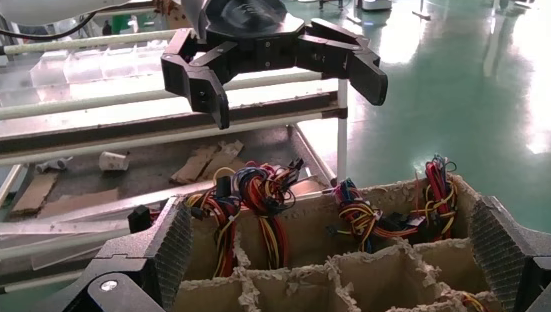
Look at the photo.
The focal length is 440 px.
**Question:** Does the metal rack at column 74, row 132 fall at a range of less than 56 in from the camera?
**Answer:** yes

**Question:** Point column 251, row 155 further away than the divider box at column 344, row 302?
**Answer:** yes

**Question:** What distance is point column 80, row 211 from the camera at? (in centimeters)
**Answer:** I'd say 144.7 cm.

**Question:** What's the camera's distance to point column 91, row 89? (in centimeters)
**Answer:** The camera is 135.1 cm from point column 91, row 89.

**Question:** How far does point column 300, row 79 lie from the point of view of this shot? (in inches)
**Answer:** 45.6 in from the camera.

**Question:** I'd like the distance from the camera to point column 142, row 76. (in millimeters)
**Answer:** Depth: 1402 mm.

